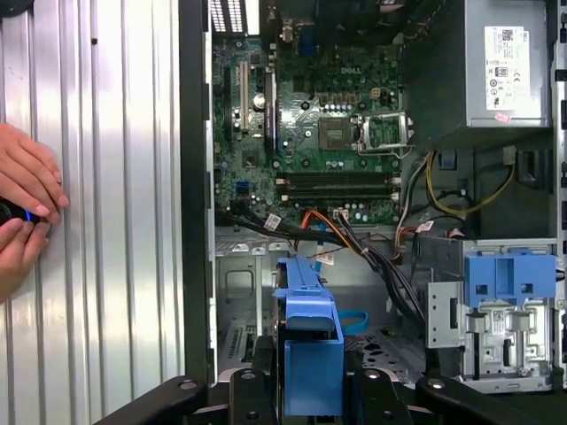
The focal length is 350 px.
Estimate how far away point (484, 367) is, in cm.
32.4
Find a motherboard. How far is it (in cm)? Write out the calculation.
Pixel: (307, 121)
Edge pixels: (307, 207), (309, 48)
Size in the image = sqrt((309 - 307)^2 + (207 - 48)^2) = 159 px
True size ≈ 20.7 cm
Distance from the camera = focal length * true size / size in the image = 350 * 20.7 / 159 = 45.6 cm
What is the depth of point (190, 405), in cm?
10.1
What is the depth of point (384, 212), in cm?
46.6
